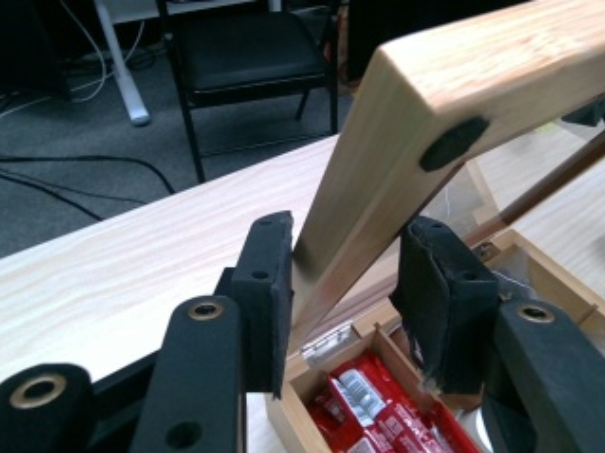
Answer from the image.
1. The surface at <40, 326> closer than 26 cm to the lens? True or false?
false
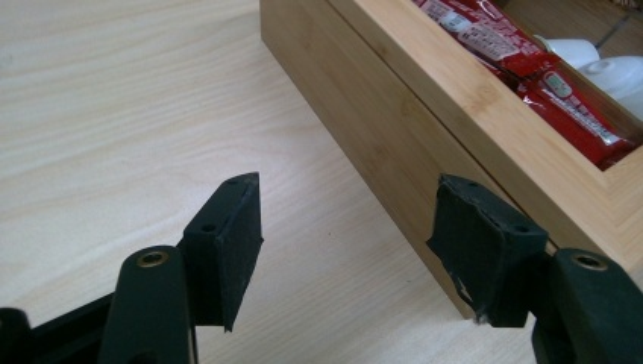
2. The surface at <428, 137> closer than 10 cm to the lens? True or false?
false
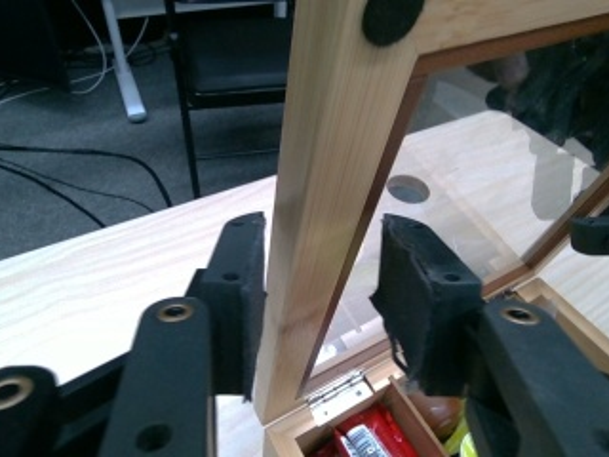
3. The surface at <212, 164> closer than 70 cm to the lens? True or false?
false
